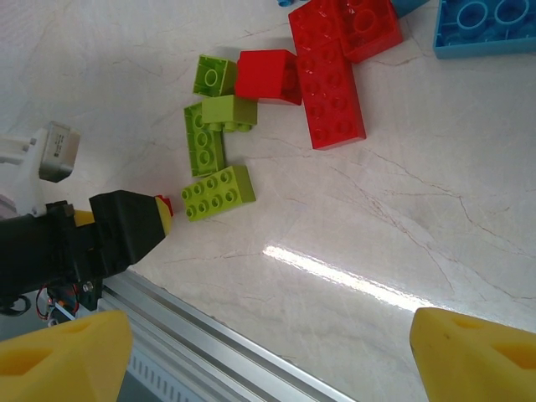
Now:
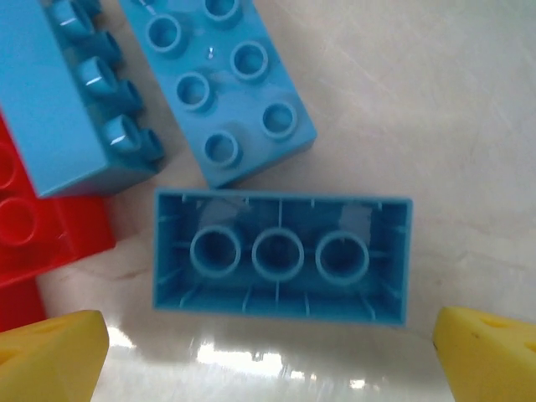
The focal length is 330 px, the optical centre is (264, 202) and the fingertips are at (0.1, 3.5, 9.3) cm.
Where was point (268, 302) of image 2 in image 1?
[500, 38]
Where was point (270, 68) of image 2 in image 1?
out of view
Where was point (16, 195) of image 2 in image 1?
[364, 8]
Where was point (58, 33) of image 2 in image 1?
out of view
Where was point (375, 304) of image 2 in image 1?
out of view
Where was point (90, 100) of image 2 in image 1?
out of view
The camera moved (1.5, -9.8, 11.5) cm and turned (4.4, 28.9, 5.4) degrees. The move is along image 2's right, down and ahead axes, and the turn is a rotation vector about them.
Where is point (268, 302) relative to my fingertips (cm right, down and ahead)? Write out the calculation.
Same point in image 1: (500, 38)
Lens distortion: small
With the camera's turn undone = (500, 38) rotated by (-4.4, -28.9, -5.4) degrees = (288, 83)
Shift in y = 83 - 302 = -219 px
Pixels from centre = 83 - 202 = -119 px
Depth = (focal length · move down - pixels from centre · move ahead) / shift = (330 · (-9.8) - (-119) · 11.5) / (-219) = (-3234 - (-1368.5)) / (-219) = -1865.5 / (-219) = 8.5 cm
Right of the camera = (x - centre x) · depth / focal length = (268 - 264) · 8.5 / 330 = 0.1 cm
Down from the camera = (y - centre y) · depth / focal length = (302 - 202) · 8.5 / 330 = 2.6 cm
From the fingertips = (right, down, depth) - fingertips = (0.1, 2.6, 8.5) - (0.1, 3.5, 9.3) = (0.0, -0.9, -0.8) cm
Between the fingers? maybe
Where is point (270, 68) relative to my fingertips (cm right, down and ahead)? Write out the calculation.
Same point in image 1: out of view, so can't triangulate
Estimated depth ≈ 8.4 cm
Right of the camera = (x - centre x) · depth / focal length = (270 - 264) · 8.4 / 330 = 0.2 cm
Down from the camera = (y - centre y) · depth / focal length = (68 - 202) · 8.4 / 330 = -3.4 cm
From the fingertips = (right, down, depth) - fingertips = (0.2, -3.4, 8.4) - (0.1, 3.5, 9.3) = (0.1, -6.9, -0.9) cm
Between the fingers? no
